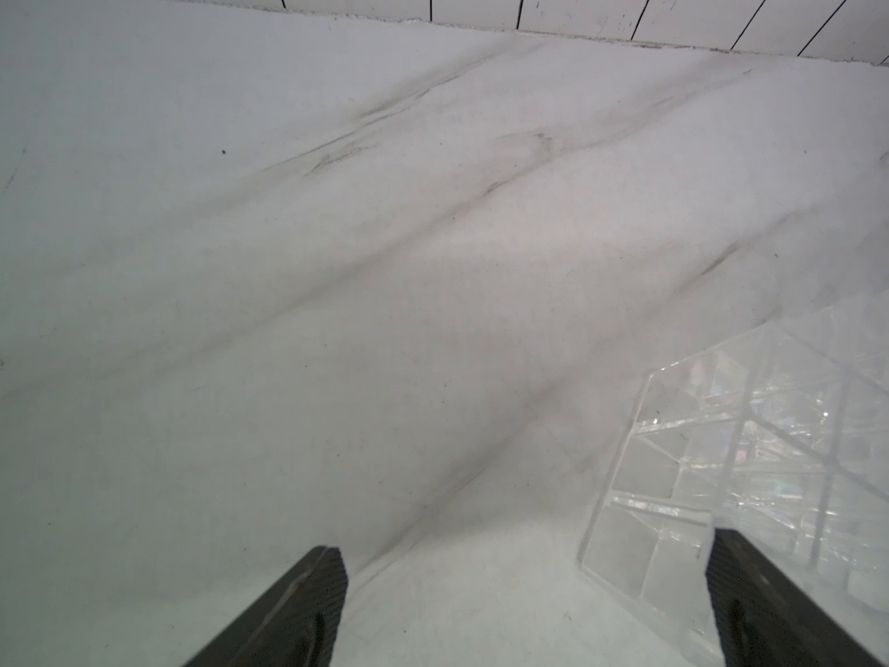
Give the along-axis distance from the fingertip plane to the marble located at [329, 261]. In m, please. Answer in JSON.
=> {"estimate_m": 0.088}
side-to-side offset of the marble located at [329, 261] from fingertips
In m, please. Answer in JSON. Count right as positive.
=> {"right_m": -0.069}
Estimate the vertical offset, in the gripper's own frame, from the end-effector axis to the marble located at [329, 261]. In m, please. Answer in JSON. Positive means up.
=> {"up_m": 0.046}
